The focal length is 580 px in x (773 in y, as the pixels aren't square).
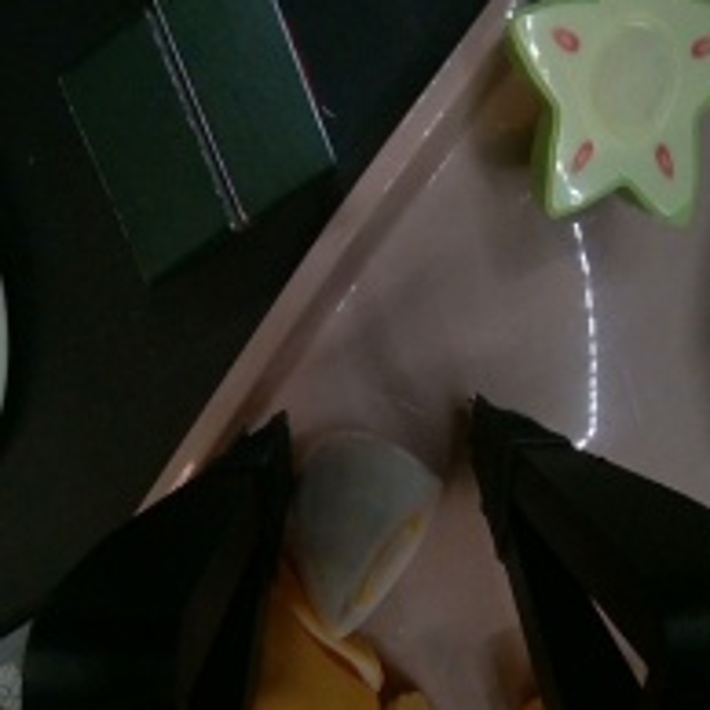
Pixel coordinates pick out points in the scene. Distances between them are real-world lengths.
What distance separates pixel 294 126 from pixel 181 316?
62 millimetres

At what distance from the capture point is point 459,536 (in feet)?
0.533

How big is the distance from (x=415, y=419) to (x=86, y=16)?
0.118m

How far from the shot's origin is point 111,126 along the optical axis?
0.381 feet

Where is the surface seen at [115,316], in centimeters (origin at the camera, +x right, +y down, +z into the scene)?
(-6.6, -0.8, 15.8)

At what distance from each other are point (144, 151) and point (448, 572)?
0.114m

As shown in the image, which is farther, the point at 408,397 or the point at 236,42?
the point at 408,397

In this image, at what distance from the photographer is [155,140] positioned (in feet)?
0.382

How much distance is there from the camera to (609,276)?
154mm

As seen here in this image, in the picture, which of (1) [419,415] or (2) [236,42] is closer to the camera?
(2) [236,42]

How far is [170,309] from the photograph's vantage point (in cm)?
15.8

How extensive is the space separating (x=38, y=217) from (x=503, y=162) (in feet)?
0.412

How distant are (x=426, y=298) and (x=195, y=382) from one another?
0.066 m

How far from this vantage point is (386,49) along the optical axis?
0.149 meters

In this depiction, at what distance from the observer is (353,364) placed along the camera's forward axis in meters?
0.157

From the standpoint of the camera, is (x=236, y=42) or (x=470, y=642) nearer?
(x=236, y=42)

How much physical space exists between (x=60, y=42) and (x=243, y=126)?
0.072 m

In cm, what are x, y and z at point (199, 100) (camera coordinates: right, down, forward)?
(-3.1, -3.8, 11.5)

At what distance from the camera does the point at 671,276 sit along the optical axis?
0.154 m

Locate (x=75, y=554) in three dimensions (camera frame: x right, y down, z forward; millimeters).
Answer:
(-82, 44, 167)

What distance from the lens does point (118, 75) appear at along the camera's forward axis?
0.377 feet
